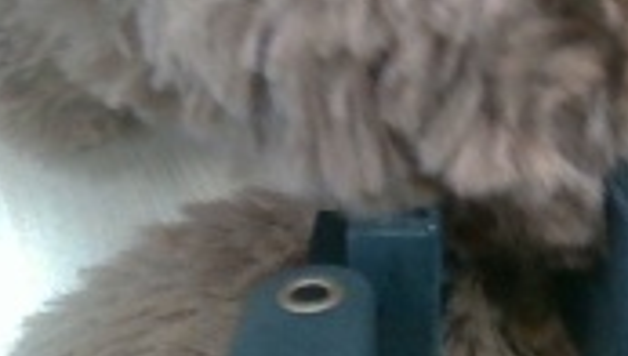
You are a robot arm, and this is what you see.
Which sits in front relative to the camera, pixel (70, 277) or pixel (205, 74)? Tell me briefly. That's pixel (205, 74).
As seen in the photo, which lies farther from the camera: pixel (488, 23) or pixel (5, 154)? Tell me briefly. Pixel (5, 154) is deeper.
I need the actual distance from pixel (205, 74) to pixel (34, 270), not the on-screen one. (Unit: centimeters) A rough figure will do. Tell me briefly. Roughly 10 cm in a straight line.
Let me know the depth of pixel (361, 237). (Unit: centimeters) A rough figure will do. Tell me briefly. 8 cm.
Pixel (34, 270) is how far from the camera in centimeters? A rough figure will do. Tell me briefly. Its depth is about 17 cm.
